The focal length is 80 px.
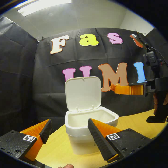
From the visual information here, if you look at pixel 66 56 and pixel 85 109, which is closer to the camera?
pixel 85 109

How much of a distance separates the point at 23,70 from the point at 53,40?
2.008 feet

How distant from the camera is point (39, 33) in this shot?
3.504 ft

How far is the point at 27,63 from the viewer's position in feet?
2.048

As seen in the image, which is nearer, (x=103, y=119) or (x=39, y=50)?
(x=103, y=119)

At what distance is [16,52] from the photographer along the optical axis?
428mm

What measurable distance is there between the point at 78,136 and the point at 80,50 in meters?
0.850

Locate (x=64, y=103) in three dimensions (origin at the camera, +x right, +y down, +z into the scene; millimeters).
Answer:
(-210, 254, 770)

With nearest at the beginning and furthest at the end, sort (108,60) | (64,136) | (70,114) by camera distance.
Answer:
(70,114)
(64,136)
(108,60)

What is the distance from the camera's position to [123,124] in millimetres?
480

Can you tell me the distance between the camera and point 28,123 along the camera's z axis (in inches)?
20.64

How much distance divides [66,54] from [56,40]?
1.070 ft

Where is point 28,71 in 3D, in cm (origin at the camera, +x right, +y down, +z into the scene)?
(-61.8, -17.0, 64.3)

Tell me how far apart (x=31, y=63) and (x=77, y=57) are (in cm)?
56.6

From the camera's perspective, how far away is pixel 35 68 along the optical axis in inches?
30.13

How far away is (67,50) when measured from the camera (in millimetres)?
772

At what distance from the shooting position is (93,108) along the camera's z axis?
0.381 m

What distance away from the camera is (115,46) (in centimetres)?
69.7

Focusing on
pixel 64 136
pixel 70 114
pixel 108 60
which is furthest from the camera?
pixel 108 60

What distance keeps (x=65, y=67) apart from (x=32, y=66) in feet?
1.421

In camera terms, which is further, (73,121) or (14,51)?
(14,51)

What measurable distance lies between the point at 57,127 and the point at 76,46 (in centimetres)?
119.8

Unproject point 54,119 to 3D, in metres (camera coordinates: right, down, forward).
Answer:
(-0.355, 0.519, 0.780)
